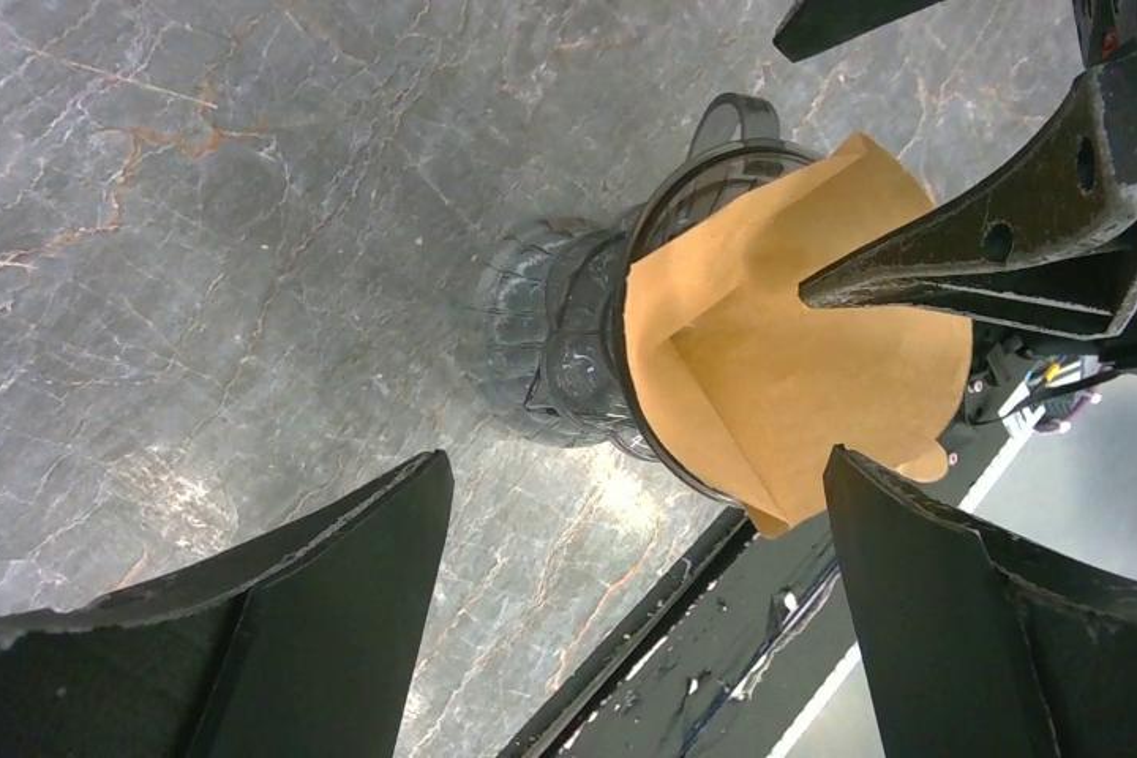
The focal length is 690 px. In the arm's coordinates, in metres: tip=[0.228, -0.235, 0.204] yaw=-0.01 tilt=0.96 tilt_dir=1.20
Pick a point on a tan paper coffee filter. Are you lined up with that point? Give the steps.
Tan paper coffee filter: at (776, 379)
Going straight down, the gripper lands at: (453, 419)
Offset right in the picture ≈ 0.065 m
Offset up in the picture ≈ 0.018 m
Picture right, in the arm's axes = (cos(yaw), sin(yaw)) = (cos(-0.01), sin(-0.01)) = (1.000, -0.010)
Picture up, in the arm's axes = (-sin(yaw), cos(yaw)) = (0.010, 1.000)
Move = offset right × picture right + offset up × picture up = 0.065 × (1.000, -0.010) + 0.018 × (0.010, 1.000) = (0.065, 0.017) m
Goal = tip + move = (0.228, -0.235) + (0.065, 0.017) = (0.293, -0.218) m
Distance to move = √(0.065² + 0.017²) = 0.067 m
Lined up (within 0.02 m)? 0.067 ≥ 0.02, so no
